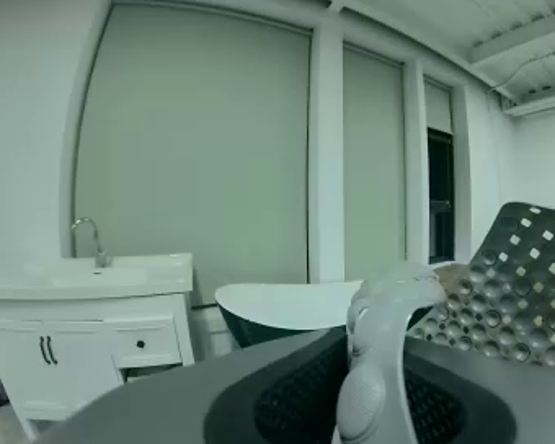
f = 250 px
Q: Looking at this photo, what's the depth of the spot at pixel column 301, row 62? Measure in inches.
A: 72.0 inches
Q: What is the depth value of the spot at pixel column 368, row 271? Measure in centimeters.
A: 206.9 centimeters
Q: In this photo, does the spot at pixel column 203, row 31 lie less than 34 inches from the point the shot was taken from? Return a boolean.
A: false
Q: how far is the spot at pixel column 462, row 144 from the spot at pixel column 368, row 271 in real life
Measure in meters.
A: 1.967 meters
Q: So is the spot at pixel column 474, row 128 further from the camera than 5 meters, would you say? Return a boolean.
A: false
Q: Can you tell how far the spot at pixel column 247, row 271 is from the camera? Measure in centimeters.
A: 179.3 centimeters
